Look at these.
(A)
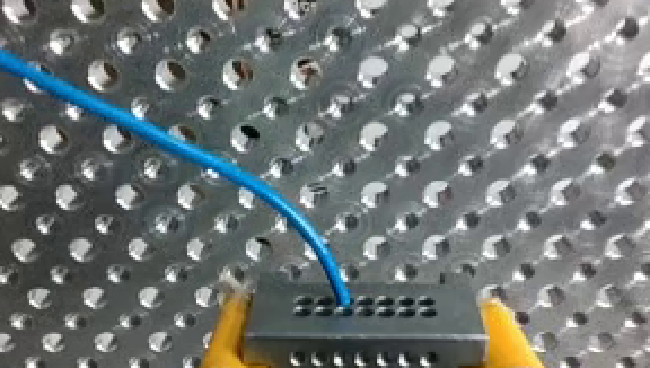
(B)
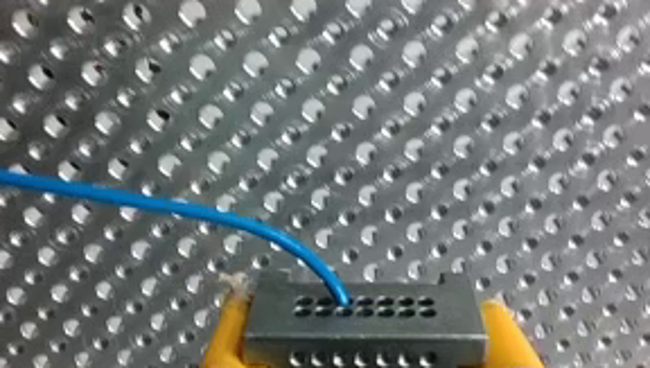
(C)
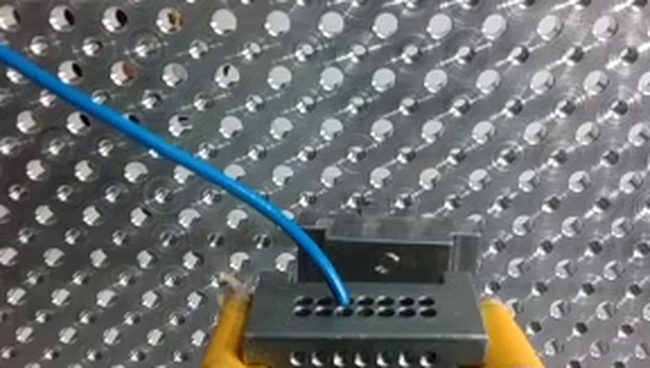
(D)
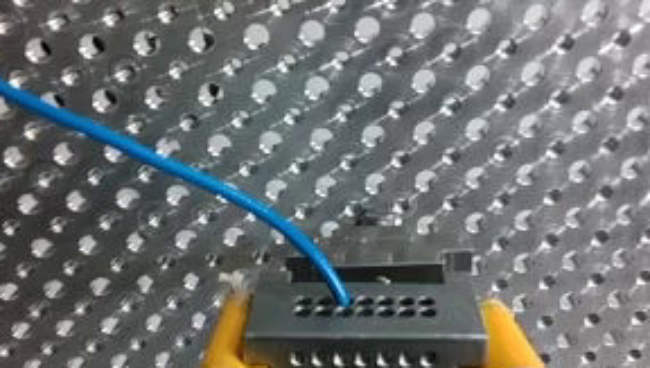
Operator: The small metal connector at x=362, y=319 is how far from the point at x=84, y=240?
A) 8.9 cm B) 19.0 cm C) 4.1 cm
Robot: B) 19.0 cm
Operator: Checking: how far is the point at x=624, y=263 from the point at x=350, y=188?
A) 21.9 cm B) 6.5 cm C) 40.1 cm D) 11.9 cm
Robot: D) 11.9 cm
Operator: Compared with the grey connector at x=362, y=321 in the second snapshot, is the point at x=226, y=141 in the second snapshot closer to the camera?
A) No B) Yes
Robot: A) No
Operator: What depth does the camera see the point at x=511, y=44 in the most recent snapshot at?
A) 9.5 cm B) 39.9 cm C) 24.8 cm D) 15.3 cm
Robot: C) 24.8 cm
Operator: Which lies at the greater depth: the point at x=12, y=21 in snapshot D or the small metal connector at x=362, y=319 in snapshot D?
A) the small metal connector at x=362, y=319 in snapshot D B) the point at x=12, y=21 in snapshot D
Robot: B) the point at x=12, y=21 in snapshot D
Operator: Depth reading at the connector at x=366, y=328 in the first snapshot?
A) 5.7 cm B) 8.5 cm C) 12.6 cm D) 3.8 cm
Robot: C) 12.6 cm
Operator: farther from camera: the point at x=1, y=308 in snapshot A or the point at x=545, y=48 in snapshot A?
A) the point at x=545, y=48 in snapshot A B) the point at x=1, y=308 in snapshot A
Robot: B) the point at x=1, y=308 in snapshot A
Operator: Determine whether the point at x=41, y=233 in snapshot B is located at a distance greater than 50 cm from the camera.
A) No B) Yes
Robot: A) No
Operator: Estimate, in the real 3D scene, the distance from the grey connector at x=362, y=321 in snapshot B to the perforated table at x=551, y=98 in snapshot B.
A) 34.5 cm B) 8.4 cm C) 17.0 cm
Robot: C) 17.0 cm
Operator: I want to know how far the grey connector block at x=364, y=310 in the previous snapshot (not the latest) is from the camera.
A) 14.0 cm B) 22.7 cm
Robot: A) 14.0 cm
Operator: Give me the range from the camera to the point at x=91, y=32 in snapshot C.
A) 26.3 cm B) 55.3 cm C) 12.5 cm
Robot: A) 26.3 cm
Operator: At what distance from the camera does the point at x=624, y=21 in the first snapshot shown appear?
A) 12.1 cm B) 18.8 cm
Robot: B) 18.8 cm
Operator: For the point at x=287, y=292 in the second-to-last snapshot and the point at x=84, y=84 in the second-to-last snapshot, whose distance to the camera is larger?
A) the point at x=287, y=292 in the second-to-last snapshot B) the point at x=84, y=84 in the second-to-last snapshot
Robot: B) the point at x=84, y=84 in the second-to-last snapshot
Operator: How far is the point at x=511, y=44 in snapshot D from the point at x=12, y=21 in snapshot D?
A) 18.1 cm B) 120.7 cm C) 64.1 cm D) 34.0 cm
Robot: A) 18.1 cm
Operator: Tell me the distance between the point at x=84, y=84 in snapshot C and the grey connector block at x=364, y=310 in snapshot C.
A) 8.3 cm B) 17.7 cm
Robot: B) 17.7 cm
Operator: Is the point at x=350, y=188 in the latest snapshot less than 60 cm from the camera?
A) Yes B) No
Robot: A) Yes
